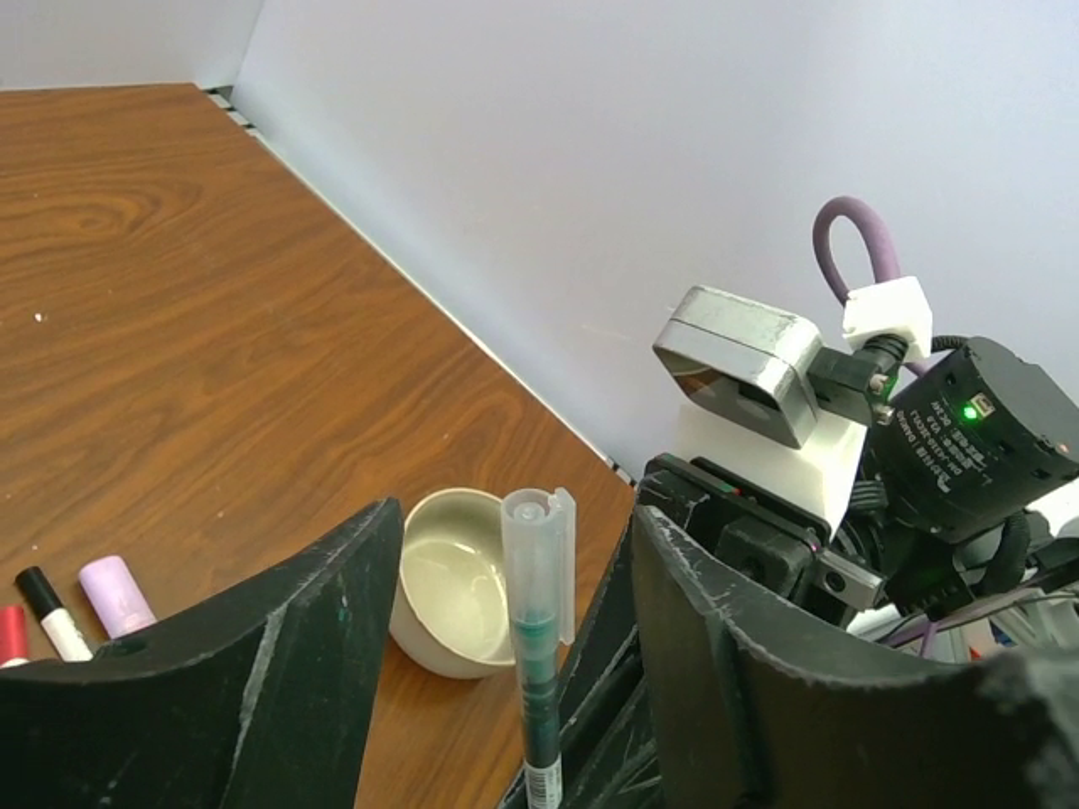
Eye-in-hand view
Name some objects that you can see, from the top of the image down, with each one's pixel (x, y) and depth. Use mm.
1. pink marker: [108, 583]; 380 mm
2. white bowl: [449, 614]; 523 mm

